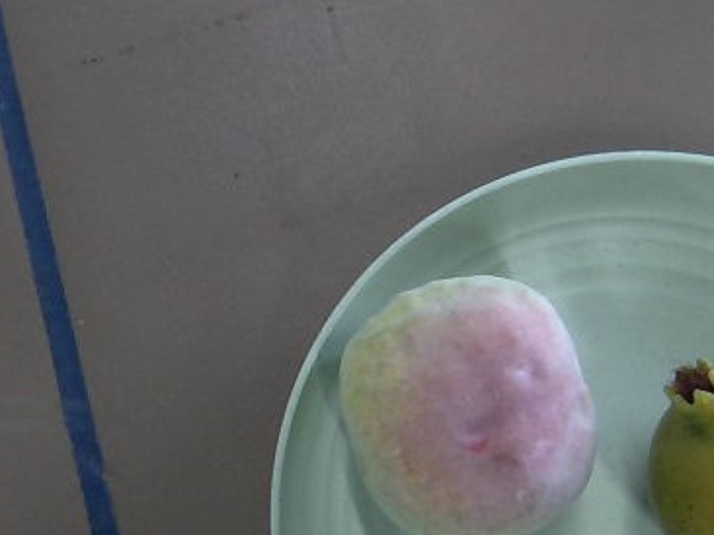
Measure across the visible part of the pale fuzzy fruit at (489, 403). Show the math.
True size ≈ 6.5 cm
Endpoints: (354, 449), (580, 373)
Apparent size = √((580 - 354)² + (449 - 373)²) = 238 px
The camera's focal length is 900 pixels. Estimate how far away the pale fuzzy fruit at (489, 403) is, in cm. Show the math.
Depth = focal length × true size / apparent size = 900 × 6.5 / 238 = 24.6 cm
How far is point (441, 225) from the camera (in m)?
0.29
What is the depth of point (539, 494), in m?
0.24
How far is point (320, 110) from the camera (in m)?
0.33
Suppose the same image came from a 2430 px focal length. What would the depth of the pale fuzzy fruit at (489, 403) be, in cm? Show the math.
Depth = focal length × true size / apparent size = 2430 × 6.5 / 238 = 66.4 cm
